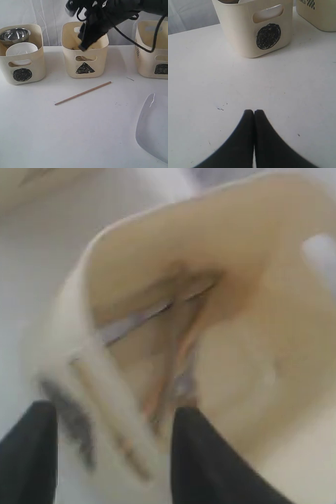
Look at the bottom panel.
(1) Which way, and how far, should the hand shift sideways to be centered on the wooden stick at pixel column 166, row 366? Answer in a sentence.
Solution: The horizontal offset in the image from the tool tip to the wooden stick at pixel column 166, row 366 is 3.5 centimeters to the right.
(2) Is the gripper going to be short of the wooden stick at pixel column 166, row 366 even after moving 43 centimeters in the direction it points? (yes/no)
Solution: No.
